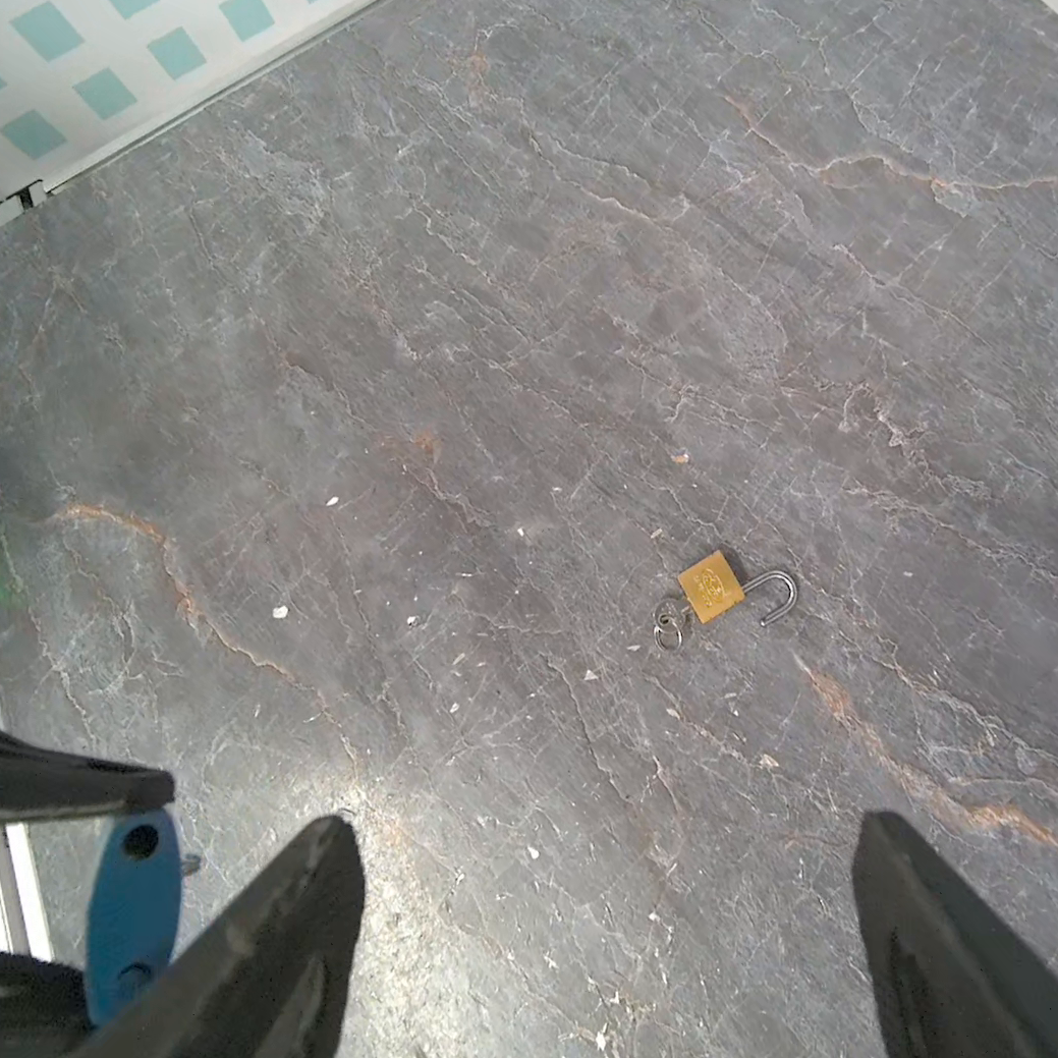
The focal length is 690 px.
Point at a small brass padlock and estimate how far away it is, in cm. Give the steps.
Location: (714, 593)
Edges: (656, 611), (789, 575)
Size in the image = √((789 − 656)² + (611 − 575)²) = 138 px
True size ≈ 6.7 cm
Distance from the camera = focal length × true size / size in the image = 690 × 6.7 / 138 = 33.5 cm
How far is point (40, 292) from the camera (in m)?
0.45
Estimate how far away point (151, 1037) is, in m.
0.06
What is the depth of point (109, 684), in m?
0.36
